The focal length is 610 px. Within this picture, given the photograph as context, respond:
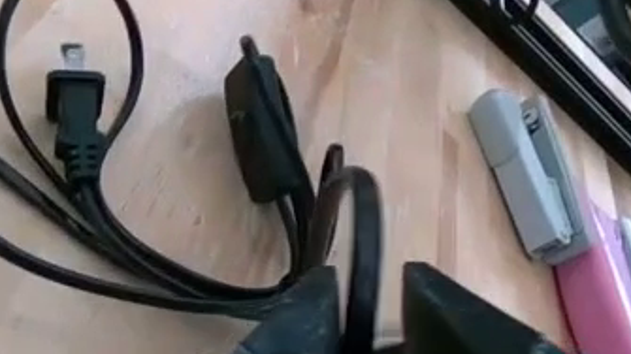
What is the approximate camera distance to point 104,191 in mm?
210

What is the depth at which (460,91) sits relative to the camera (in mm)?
439

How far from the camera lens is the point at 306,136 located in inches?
11.76

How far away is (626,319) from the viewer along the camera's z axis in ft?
1.187

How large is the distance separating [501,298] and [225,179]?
7.30 inches

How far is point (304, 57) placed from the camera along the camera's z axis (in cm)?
32.9

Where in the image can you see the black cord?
(356, 283)

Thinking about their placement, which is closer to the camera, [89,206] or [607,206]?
[89,206]

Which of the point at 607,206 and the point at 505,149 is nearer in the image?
the point at 505,149

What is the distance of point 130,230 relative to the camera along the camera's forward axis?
210 mm

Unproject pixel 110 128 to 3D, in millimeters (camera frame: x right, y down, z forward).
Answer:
(-74, -17, 219)

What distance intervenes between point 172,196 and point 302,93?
109 millimetres

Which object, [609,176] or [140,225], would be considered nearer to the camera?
[140,225]

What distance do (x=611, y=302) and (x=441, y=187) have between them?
0.125m

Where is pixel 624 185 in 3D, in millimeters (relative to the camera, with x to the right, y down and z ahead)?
(291, 8, 579)

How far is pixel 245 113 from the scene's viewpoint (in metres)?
0.248

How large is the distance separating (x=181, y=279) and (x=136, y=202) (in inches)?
1.30

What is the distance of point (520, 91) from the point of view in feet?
1.691
